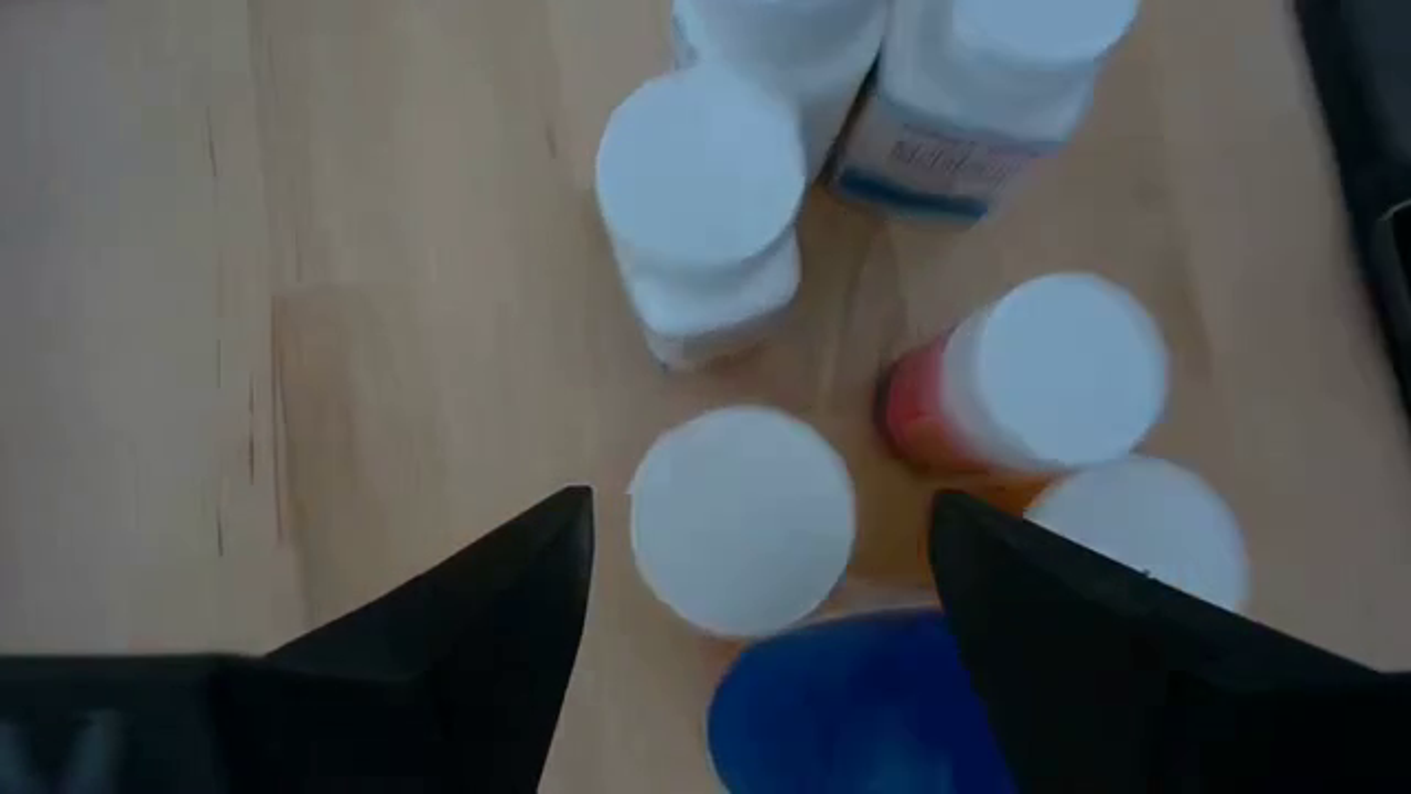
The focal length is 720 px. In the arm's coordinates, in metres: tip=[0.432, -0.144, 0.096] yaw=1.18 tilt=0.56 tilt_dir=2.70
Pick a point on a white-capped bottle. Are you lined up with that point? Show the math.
White-capped bottle: at (744, 523)
Going straight down, the gripper lands at: (757, 534)
Gap right in the picture: about -0.003 m
Gap up in the picture: about 0.001 m
Picture right, in the arm's axes = (cos(yaw), sin(yaw)) = (cos(1.18), sin(1.18)) = (0.381, 0.925)
Picture up, in the arm's axes = (-sin(yaw), cos(yaw)) = (-0.925, 0.381)
Move = gap right * picture right + gap up * picture up = -0.003 * (0.381, 0.925) + 0.001 * (-0.925, 0.381) = (-0.002, -0.002) m
Target = tip + move = (0.432, -0.144) + (-0.002, -0.002) = (0.430, -0.146) m
Length of the move = sqrt((-0.002)^2 + (-0.002)^2) = 0.003 m
Lined up (within 0.02 m)? 0.003 < 0.02, so yes
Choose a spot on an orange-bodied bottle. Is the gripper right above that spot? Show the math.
Orange-bodied bottle: at (1026, 382)
Going straight down, the gripper lands at: (757, 534)
Gap right in the picture: about 0.050 m
Gap up in the picture: about 0.027 m
Picture right, in the arm's axes = (cos(yaw), sin(yaw)) = (cos(1.18), sin(1.18)) = (0.381, 0.925)
Picture up, in the arm's axes = (-sin(yaw), cos(yaw)) = (-0.925, 0.381)
Move = gap right * picture right + gap up * picture up = 0.050 * (0.381, 0.925) + 0.027 * (-0.925, 0.381) = (-0.006, 0.057) m
Target = tip + move = (0.432, -0.144) + (-0.006, 0.057) = (0.426, -0.087) m
Length of the move = sqrt((-0.006)^2 + 0.057^2) = 0.057 m
Lined up (within 0.02 m)? 0.057 >= 0.02, so no
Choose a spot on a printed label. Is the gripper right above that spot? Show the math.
Printed label: at (944, 162)
Going straight down, the gripper lands at: (757, 534)
Gap right in the picture: about 0.051 m
Gap up in the picture: about 0.092 m
Picture right, in the arm's axes = (cos(yaw), sin(yaw)) = (cos(1.18), sin(1.18)) = (0.381, 0.925)
Picture up, in the arm's axes = (-sin(yaw), cos(yaw)) = (-0.925, 0.381)
Move = gap right * picture right + gap up * picture up = 0.051 * (0.381, 0.925) + 0.092 * (-0.925, 0.381) = (-0.066, 0.082) m
Target = tip + move = (0.432, -0.144) + (-0.066, 0.082) = (0.366, -0.062) m
Length of the move = sqrt((-0.066)^2 + 0.082^2) = 0.105 m
Lined up (within 0.02 m)? 0.105 >= 0.02, so no
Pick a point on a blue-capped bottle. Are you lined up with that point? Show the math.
Blue-capped bottle: at (860, 704)
Going straight down, the gripper lands at: (757, 534)
Gap right in the picture: about 0.017 m
Gap up in the picture: about -0.030 m
Picture right, in the arm's axes = (cos(yaw), sin(yaw)) = (cos(1.18), sin(1.18)) = (0.381, 0.925)
Picture up, in the arm's axes = (-sin(yaw), cos(yaw)) = (-0.925, 0.381)
Move = gap right * picture right + gap up * picture up = 0.017 * (0.381, 0.925) + (-0.030) * (-0.925, 0.381) = (0.034, 0.004) m
Target = tip + move = (0.432, -0.144) + (0.034, 0.004) = (0.466, -0.140) m
Length of the move = sqrt(0.034^2 + 0.004^2) = 0.034 m
Lined up (within 0.02 m)? 0.034 >= 0.02, so no
